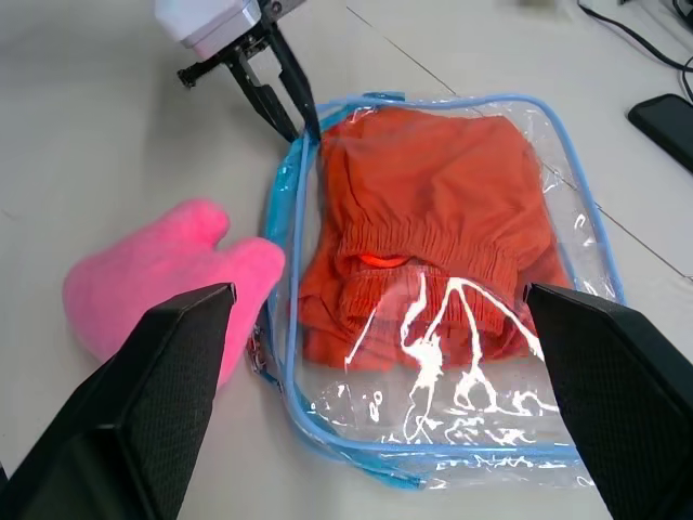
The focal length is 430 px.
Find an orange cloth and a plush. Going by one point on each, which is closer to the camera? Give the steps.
Orange cloth: at (436, 195), depth: about 27.0 cm
Plush: at (171, 257), depth: about 20.4 cm
Depths: 20.4 < 27.0
Closer: plush
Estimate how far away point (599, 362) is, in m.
0.074
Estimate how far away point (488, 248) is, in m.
0.249
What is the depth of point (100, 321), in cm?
19.0
